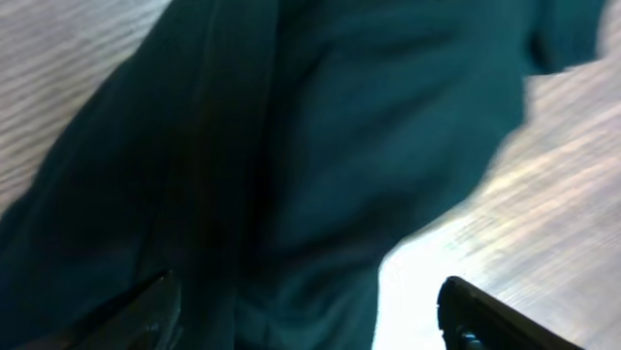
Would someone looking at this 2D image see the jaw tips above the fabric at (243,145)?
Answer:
no
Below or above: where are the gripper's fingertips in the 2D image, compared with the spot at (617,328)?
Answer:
above
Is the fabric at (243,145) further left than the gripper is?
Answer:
yes
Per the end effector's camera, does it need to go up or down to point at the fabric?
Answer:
up
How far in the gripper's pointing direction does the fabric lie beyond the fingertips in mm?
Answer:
about 69 mm
